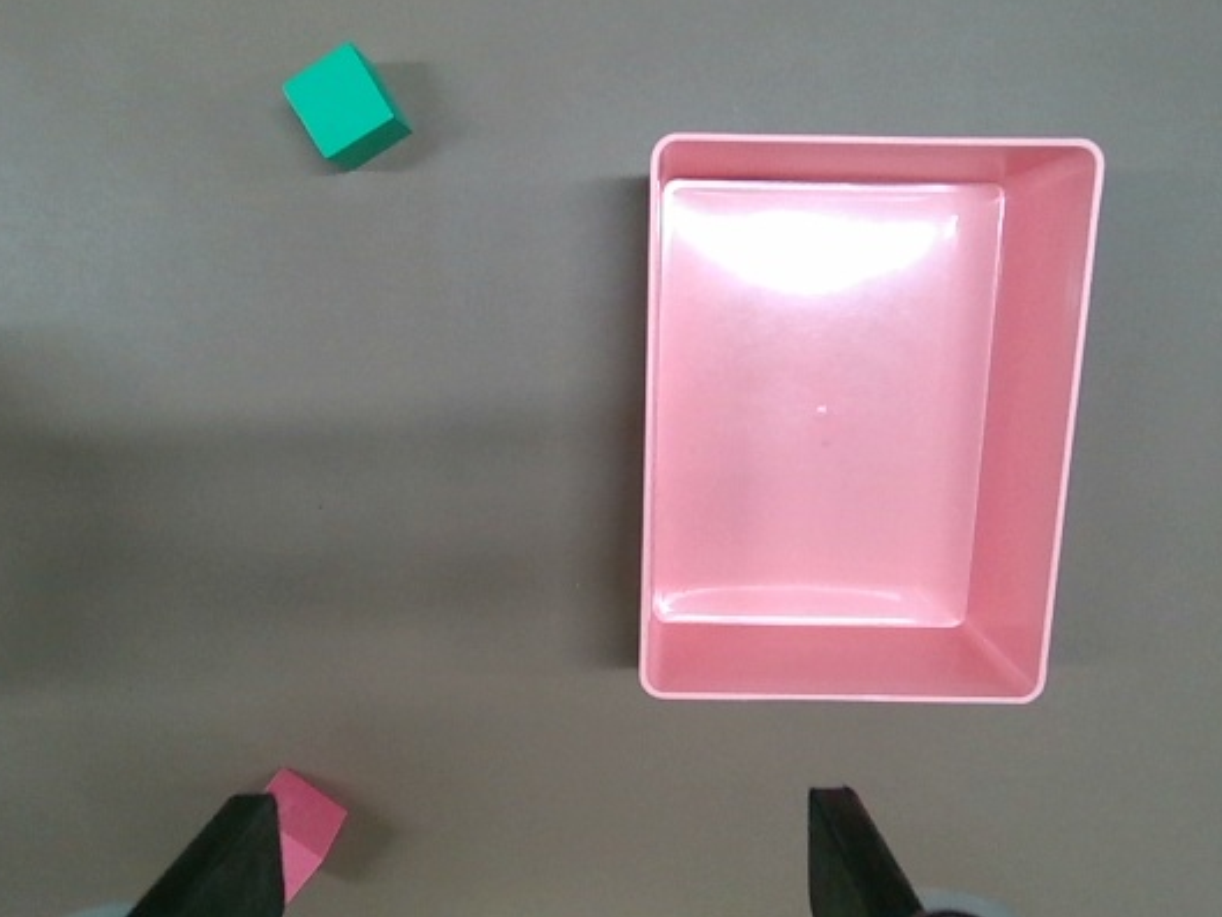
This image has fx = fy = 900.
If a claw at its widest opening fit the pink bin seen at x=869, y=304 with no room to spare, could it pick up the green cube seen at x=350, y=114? yes
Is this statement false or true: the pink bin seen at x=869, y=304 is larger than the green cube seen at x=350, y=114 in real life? true
